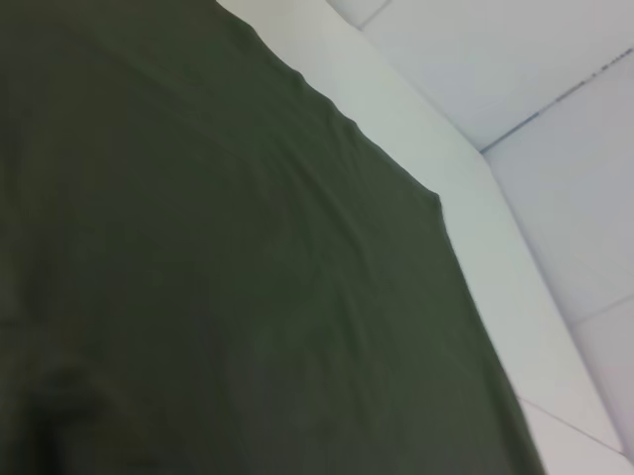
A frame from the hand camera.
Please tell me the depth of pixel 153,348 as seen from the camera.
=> 266 mm
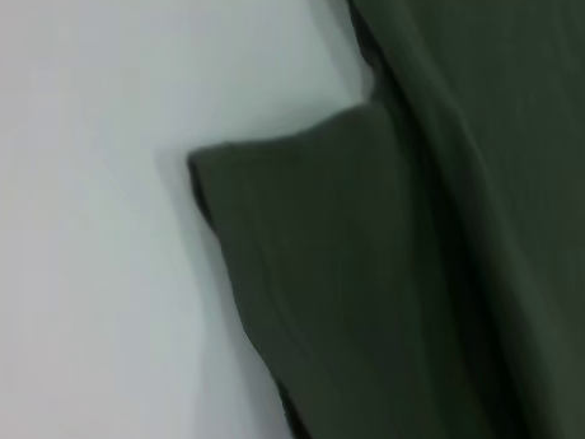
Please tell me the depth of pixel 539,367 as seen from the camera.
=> 247 mm
